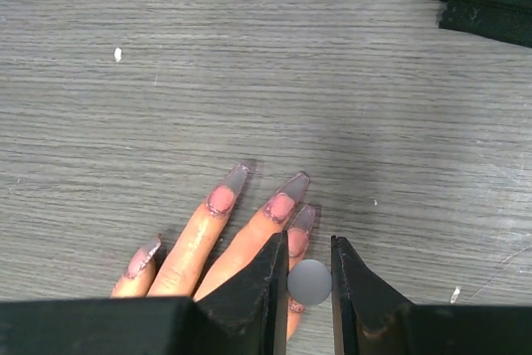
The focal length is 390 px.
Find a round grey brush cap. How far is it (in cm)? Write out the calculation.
Position in the image: (310, 277)
Edges: (294, 267), (325, 299)
Span in the image = √((325 - 294)² + (299 - 267)²) = 45 px
Physical span ≈ 1.4 cm
Depth = focal length · physical span / span in the image = 390 · 1.4 / 45 = 12.1 cm
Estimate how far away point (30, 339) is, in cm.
3.2
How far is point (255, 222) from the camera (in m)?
0.17
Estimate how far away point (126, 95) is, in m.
0.18
